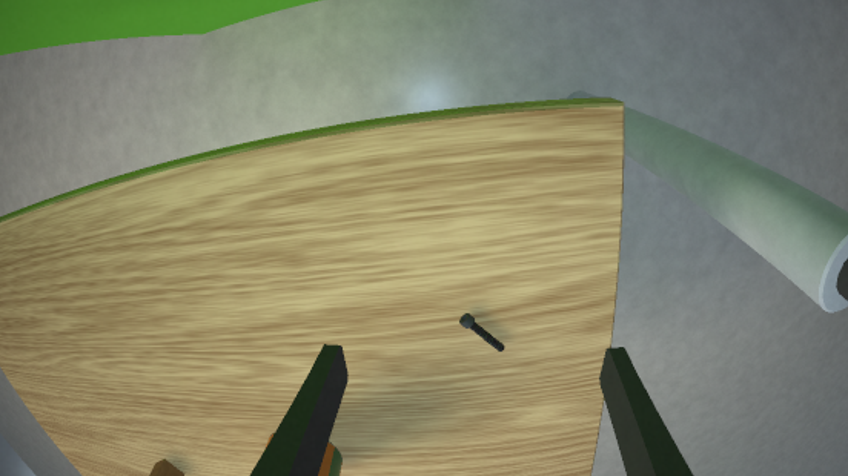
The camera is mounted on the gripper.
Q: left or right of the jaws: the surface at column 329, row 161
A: left
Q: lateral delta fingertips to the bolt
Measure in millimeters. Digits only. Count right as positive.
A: -3
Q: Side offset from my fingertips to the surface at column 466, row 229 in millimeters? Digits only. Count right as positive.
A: -6
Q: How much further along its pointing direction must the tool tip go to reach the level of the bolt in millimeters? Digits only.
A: 119
